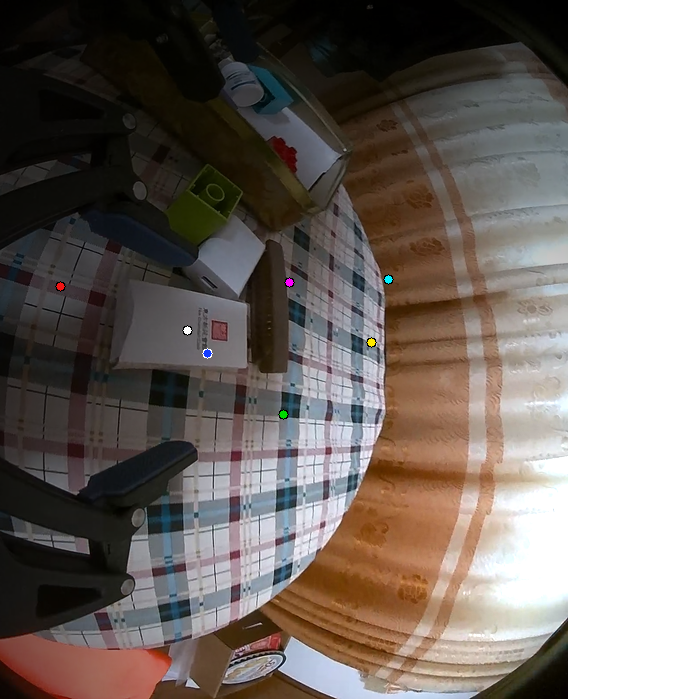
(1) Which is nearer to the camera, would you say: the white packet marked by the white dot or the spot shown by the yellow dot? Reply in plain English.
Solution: The white packet marked by the white dot is nearer the lens.
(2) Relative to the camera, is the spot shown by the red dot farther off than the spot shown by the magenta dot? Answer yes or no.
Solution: No.
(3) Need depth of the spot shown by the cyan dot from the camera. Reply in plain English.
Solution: It's roughly 595 mm from the lens.
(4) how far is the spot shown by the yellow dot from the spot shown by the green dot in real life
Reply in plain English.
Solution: Roughly 174 mm in a straight line.
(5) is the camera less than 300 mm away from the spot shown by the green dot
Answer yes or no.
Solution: Yes.
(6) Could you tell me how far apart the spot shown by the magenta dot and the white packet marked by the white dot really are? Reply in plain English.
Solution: Somewhere around 128 mm.
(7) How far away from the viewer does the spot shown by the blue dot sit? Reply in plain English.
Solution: It's 144 mm away.
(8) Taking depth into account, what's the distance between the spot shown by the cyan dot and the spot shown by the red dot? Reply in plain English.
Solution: They're about 652 mm apart.
